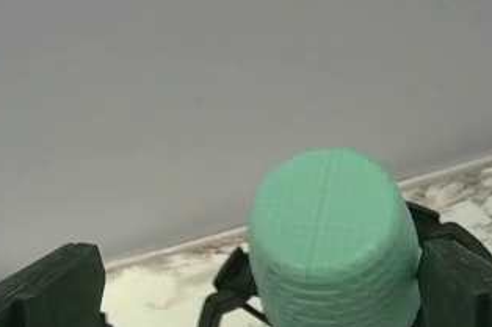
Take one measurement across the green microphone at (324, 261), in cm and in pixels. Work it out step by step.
True size ≈ 3.9 cm
Edge pixels: (255, 283), (416, 234)
Size in the image = √((416 − 255)² + (283 − 234)²) = 168 px
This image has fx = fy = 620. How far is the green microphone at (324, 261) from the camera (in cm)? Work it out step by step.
Distance from the camera = focal length × true size / size in the image = 620 × 3.9 / 168 = 14.4 cm
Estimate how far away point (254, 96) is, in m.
0.428
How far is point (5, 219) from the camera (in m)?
0.482
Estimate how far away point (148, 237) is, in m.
0.548
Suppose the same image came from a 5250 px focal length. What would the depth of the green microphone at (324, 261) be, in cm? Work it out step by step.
Distance from the camera = focal length × true size / size in the image = 5250 × 3.9 / 168 = 121.9 cm
